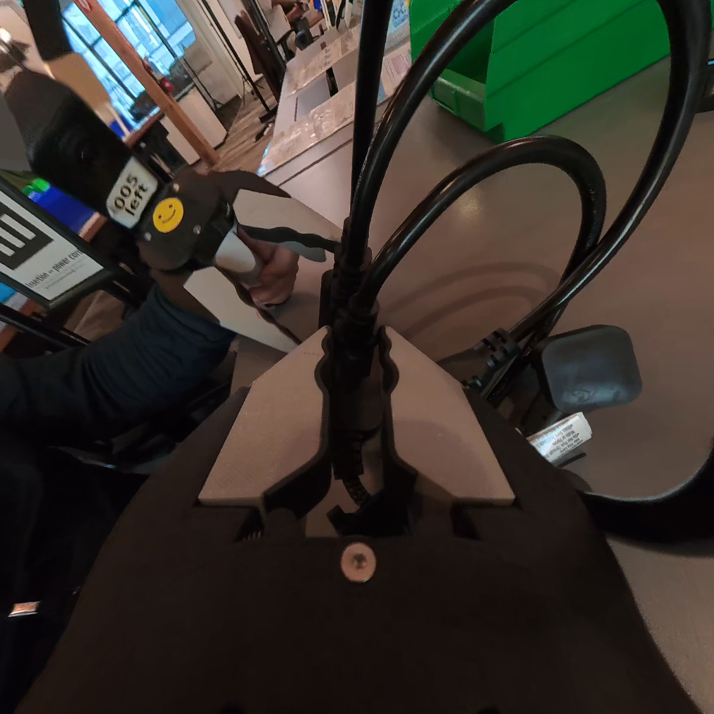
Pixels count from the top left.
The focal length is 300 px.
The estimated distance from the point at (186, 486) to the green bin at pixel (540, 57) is 35 cm.
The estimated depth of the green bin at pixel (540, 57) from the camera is 23 cm.
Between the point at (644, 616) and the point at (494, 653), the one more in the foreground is the point at (494, 653).
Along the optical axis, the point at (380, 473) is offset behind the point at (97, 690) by 14 cm.
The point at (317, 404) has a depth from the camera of 9 cm.
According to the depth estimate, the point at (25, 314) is 106 cm from the camera.
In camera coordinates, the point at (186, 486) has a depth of 7 cm.
